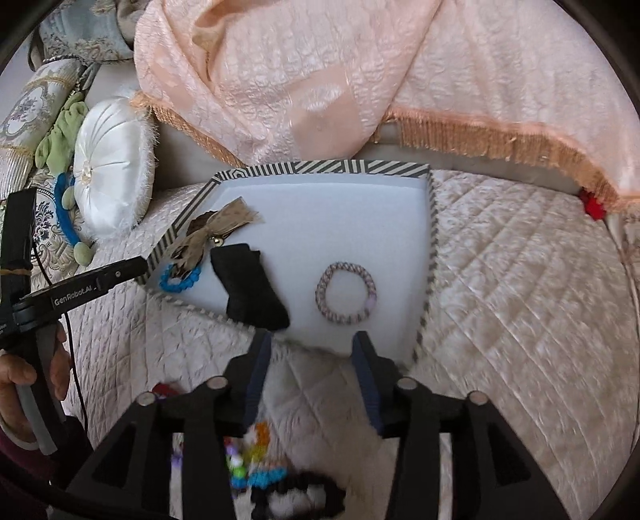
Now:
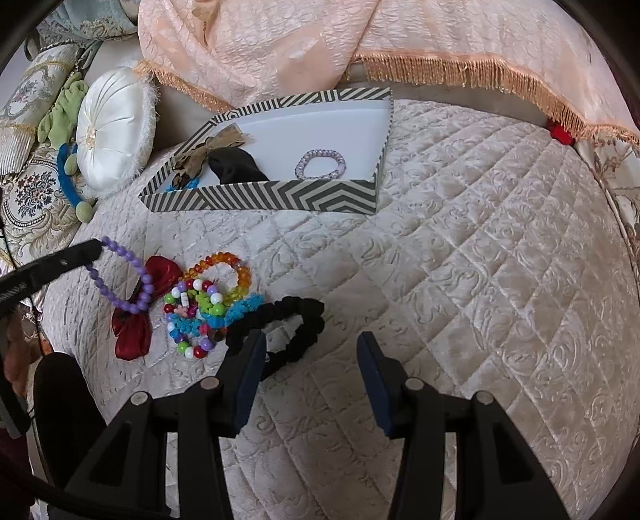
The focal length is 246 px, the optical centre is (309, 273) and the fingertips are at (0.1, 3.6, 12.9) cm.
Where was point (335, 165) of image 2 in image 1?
[364, 292]
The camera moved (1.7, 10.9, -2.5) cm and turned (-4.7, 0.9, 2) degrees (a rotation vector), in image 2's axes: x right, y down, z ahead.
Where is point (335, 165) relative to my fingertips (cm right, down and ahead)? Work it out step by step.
Same point in image 1: (364, 292)
Lens distortion: too large to triangulate
Depth by eye ≈ 23.5 cm
Right of the camera ≈ 2.7 cm
Down from the camera ≈ -11.2 cm
Offset = (right, down, depth) − fingertips = (2.7, -11.2, 23.5) − (0.1, 3.6, 12.9) = (2.6, -14.8, 10.6) cm
Between the fingers? no
